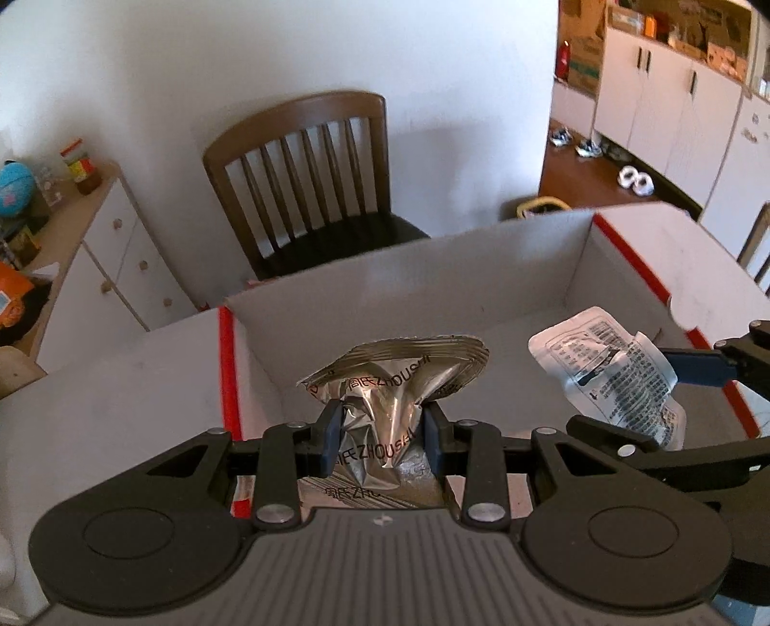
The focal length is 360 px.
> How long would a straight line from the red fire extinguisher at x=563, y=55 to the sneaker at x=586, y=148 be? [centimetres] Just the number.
76
